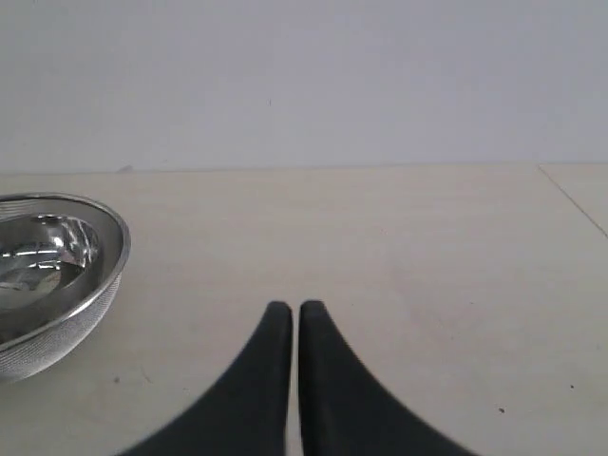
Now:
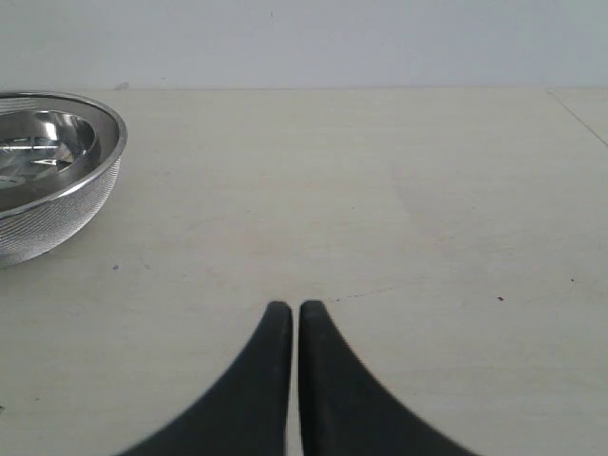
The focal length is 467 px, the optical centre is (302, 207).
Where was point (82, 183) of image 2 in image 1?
[86, 303]
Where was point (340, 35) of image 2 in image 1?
[334, 121]
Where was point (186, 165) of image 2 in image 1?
[187, 259]
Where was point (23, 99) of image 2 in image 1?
[30, 201]
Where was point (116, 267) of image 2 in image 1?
[117, 380]
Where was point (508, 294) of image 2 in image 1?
[508, 403]
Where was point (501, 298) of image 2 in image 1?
[502, 410]
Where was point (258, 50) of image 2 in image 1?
[257, 136]
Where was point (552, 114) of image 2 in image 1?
[542, 193]
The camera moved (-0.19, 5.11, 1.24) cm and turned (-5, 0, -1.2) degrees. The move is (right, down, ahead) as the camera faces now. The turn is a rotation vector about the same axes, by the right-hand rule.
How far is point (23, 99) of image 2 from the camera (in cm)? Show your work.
In image 1: (30, 201)
Lens distortion: small
With the camera's turn undone = (30, 201) rotated by (5, 0, 1.2) degrees = (29, 154)
Shift in y = 154 - 99 = 55 px
Pixels from centre = 154 - 207 = -53 px
Depth = (focal length * move down - pixels from centre * move ahead) / shift = (467 * 5.11 - (-53) * 1.24) / 55 = (2386.37 - (-65.72)) / 55 = 2452.09 / 55 = 44.6 cm
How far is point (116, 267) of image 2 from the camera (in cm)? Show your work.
In image 1: (117, 380)
Lens distortion: small
With the camera's turn undone = (117, 380) rotated by (5, 0, 1.2) degrees = (119, 331)
Shift in y = 331 - 267 = 64 px
Pixels from centre = 331 - 207 = 124 px
Depth = (focal length * move down - pixels from centre * move ahead) / shift = (467 * 5.11 - 124 * 1.24) / 64 = (2386.37 - 153.76) / 64 = 2232.61 / 64 = 34.9 cm
